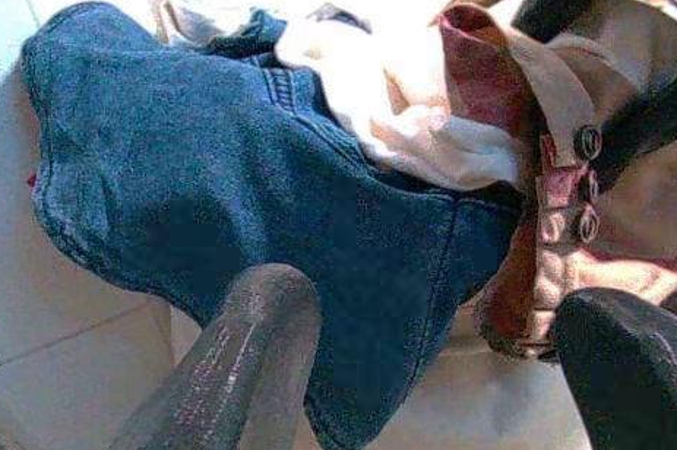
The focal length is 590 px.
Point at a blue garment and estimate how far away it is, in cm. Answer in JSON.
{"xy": [193, 167], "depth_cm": 23.0}
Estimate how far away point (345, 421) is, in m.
0.237
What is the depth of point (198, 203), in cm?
23.1
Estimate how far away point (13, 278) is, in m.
0.340
